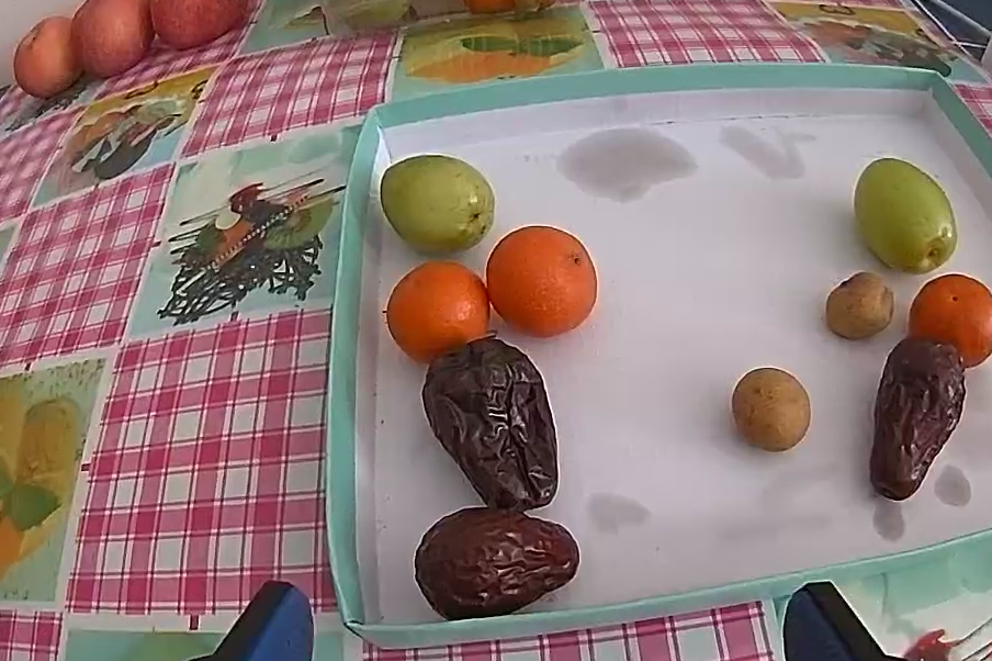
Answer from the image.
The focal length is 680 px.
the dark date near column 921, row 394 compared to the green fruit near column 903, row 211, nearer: the dark date
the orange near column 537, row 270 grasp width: 3.6 cm
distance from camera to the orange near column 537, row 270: 21.5 cm
